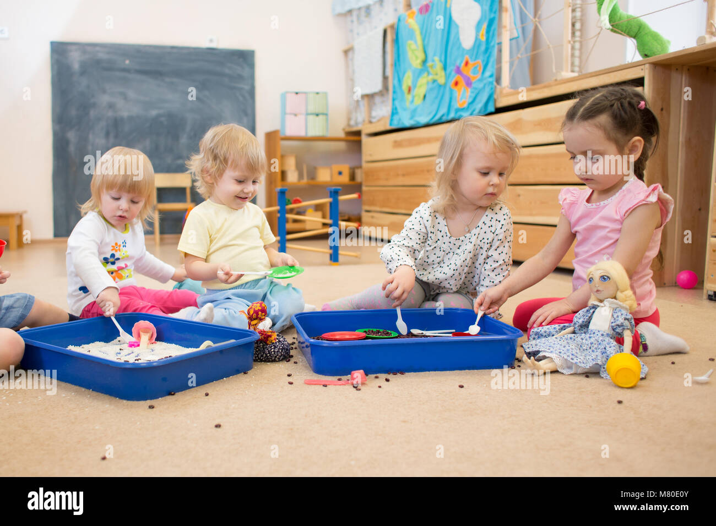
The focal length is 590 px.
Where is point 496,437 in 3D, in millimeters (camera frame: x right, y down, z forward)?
(193, 243, 822)

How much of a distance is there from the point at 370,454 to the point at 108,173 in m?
1.04

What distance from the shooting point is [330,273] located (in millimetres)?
2598

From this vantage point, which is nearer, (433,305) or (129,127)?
(433,305)

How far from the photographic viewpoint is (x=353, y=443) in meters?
0.80

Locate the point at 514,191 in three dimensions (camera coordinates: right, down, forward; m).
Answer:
(0.74, -0.34, 2.78)

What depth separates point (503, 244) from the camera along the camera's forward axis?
145cm

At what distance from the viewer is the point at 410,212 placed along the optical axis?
380 cm

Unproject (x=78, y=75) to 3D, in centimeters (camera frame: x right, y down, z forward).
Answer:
(-197, -133, 416)

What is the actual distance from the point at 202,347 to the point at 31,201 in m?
3.72

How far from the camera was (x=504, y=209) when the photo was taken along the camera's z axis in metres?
1.47

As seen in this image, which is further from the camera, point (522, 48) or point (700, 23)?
point (522, 48)

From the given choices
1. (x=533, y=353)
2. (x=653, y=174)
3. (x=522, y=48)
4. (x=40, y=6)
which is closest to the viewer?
(x=533, y=353)

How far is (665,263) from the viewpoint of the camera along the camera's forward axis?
2141 mm

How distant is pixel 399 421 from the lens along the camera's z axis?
89 cm

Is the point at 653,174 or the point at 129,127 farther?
the point at 129,127

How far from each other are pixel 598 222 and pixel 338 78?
3724mm

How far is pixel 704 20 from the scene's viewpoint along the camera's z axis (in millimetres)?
2422

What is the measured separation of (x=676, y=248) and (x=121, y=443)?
6.61 feet

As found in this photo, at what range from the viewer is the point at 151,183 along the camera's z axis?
4.98 feet

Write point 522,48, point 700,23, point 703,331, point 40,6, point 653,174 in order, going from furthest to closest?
point 40,6 → point 522,48 → point 700,23 → point 653,174 → point 703,331

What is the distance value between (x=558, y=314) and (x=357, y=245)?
2.66m
